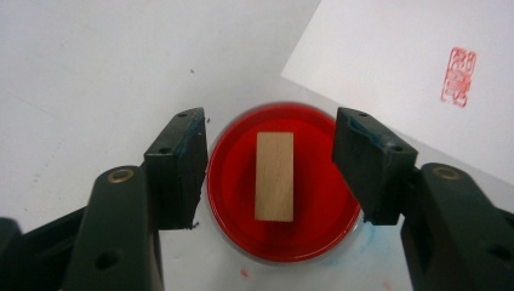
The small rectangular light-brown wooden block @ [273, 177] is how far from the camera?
I'd estimate 10.5 centimetres.
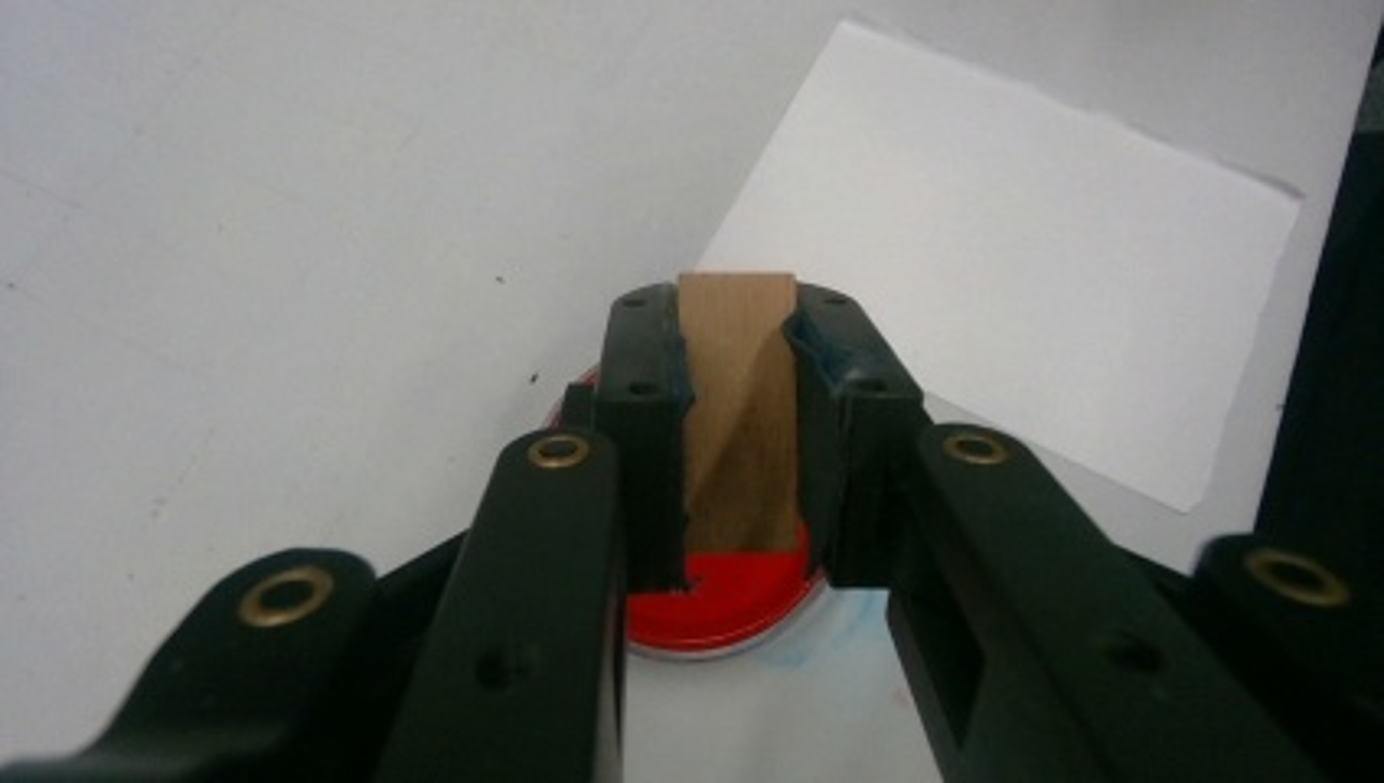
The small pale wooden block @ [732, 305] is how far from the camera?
I'd estimate 10.1 centimetres.
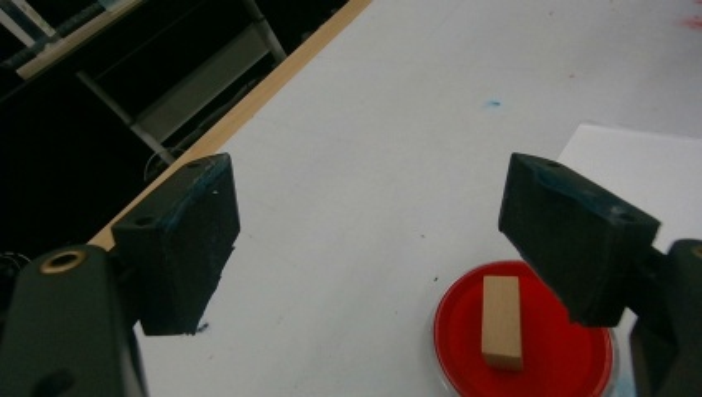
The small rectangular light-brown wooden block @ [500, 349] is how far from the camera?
I'd estimate 14.5 centimetres.
